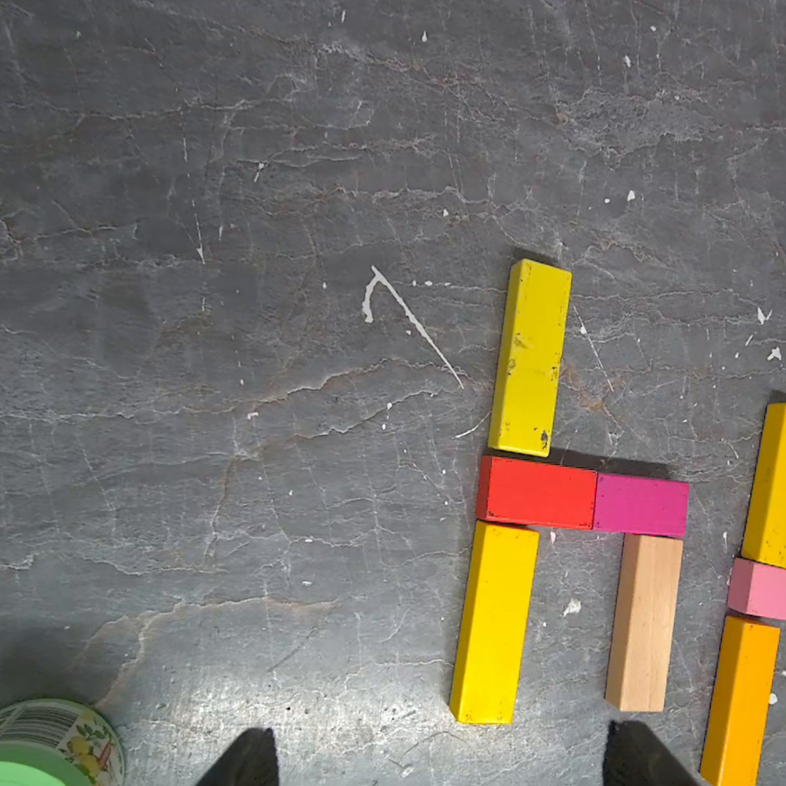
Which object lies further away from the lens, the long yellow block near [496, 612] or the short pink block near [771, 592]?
The short pink block
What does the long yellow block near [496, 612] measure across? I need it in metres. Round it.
0.03 metres
